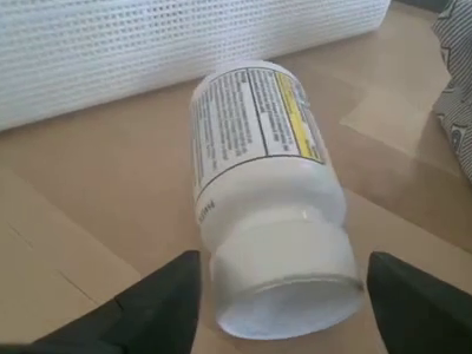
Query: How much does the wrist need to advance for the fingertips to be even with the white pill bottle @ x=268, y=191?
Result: The white pill bottle @ x=268, y=191: 6 mm.
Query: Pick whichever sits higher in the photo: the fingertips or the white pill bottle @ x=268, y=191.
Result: In the photo, the white pill bottle @ x=268, y=191 appears higher than the fingertips.
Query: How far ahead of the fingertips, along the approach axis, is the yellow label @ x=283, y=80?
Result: About 52 mm, forward only.
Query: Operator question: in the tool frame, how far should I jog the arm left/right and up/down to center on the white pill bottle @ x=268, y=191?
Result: Move the gripper 6 mm to the left and 24 mm up.
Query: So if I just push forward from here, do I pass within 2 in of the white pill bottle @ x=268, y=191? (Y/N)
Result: Y
